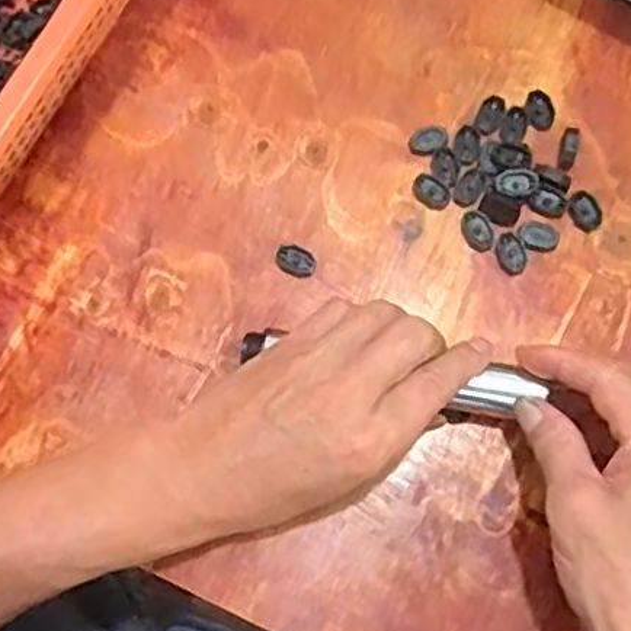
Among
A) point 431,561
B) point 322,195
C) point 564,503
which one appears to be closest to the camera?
point 564,503

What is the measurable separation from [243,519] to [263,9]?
0.980ft

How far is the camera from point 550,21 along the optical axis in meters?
0.48

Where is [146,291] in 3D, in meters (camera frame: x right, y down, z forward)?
(-0.092, -0.013, 0.446)

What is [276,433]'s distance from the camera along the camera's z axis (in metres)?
0.36

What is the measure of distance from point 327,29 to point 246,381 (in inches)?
9.05

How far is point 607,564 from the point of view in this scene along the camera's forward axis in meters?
0.33

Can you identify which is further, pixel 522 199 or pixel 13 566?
pixel 522 199

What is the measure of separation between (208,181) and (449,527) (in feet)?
0.74

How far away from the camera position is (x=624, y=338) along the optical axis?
0.44 metres

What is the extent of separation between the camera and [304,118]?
46.8 centimetres

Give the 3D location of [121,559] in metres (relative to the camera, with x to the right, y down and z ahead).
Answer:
(-0.085, 0.106, 0.367)

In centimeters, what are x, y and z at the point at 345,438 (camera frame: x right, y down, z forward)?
(1.3, 5.2, 35.3)

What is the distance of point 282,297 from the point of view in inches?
17.41

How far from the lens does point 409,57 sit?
477mm

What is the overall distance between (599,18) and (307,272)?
0.768ft

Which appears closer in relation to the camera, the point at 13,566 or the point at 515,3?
the point at 13,566

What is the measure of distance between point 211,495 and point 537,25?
0.33m

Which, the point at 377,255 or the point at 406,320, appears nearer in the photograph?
the point at 406,320

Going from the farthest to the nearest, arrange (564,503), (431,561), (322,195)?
(322,195), (431,561), (564,503)

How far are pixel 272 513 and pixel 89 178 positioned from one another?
221 mm

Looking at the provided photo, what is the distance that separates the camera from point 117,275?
0.45 meters

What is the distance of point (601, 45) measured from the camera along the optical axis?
47.5 cm
